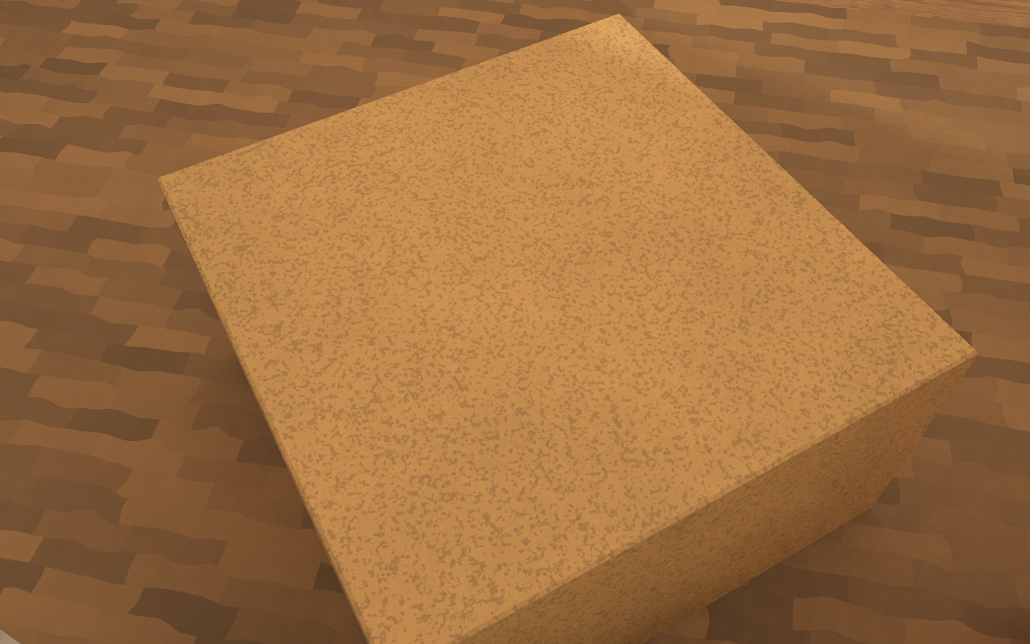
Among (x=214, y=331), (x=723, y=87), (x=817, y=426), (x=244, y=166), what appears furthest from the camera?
(x=723, y=87)

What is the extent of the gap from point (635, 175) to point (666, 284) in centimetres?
3.7

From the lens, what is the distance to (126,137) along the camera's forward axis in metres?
0.364

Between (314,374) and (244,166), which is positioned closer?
(314,374)

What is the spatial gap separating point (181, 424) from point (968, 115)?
0.319 meters

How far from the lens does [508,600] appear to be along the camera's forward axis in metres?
0.169

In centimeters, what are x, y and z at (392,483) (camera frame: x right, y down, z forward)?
(-2.5, 3.2, 18.3)

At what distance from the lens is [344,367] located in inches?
7.89

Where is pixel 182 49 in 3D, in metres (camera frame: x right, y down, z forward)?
(-0.145, -0.119, 0.398)

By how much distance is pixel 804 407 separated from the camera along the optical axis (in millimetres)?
193

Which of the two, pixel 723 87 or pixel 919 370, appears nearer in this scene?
pixel 919 370

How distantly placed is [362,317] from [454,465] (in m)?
0.044

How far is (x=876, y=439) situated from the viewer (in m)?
0.211

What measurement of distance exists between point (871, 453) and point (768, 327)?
43mm

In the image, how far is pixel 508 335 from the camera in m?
0.205

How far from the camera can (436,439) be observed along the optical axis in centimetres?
18.9

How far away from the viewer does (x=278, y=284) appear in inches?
8.46

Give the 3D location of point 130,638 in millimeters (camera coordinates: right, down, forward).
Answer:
(-103, 85, 245)

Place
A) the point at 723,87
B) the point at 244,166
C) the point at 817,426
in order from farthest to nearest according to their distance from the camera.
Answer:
the point at 723,87 > the point at 244,166 > the point at 817,426

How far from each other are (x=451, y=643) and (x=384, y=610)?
1.4cm

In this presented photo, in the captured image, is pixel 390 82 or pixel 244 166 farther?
pixel 390 82

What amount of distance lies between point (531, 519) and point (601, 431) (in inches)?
0.97

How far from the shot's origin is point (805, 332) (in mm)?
205
